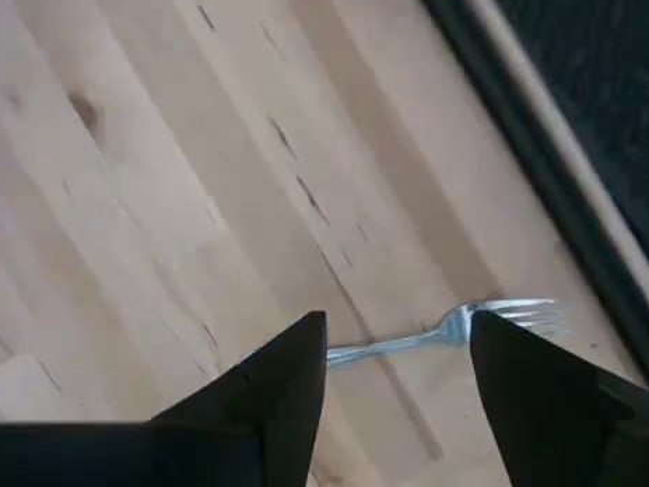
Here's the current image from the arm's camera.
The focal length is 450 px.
> Camera distance of the steel fork at <437, 330>? Give it in m. Answer in JSON.
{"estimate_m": 0.288}
> Camera distance of the spot at pixel <551, 188>? Give it in m. Answer in JSON.
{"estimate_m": 0.279}
> Camera distance of the spot at pixel <167, 370>? Give it in m. Answer in JSON.
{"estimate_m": 0.289}
